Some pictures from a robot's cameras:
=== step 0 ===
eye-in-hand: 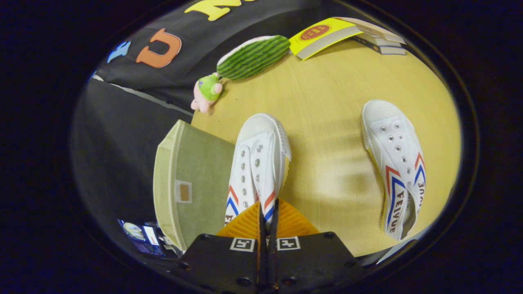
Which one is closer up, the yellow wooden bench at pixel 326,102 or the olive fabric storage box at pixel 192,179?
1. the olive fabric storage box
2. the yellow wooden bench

1

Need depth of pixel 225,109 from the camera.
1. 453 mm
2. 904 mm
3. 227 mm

1

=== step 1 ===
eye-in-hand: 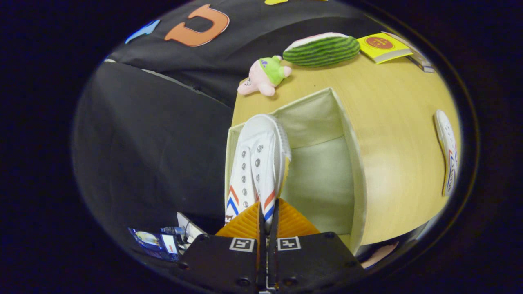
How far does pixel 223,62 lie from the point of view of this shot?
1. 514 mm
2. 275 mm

1

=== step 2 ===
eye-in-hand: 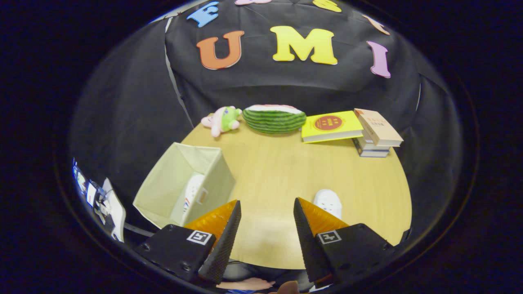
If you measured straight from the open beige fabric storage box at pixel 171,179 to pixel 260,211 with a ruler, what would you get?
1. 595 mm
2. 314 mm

2

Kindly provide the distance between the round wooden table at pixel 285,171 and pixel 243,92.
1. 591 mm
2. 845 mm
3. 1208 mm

1

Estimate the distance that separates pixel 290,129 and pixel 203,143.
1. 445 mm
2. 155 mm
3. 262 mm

1

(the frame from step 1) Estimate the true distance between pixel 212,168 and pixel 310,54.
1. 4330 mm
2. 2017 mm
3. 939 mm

3

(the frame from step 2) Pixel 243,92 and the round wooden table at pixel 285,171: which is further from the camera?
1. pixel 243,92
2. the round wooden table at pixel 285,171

1

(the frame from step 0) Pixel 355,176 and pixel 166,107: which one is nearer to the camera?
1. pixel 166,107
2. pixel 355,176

2

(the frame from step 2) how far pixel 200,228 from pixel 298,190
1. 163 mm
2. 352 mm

2

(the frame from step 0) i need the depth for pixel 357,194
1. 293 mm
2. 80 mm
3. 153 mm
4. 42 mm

3

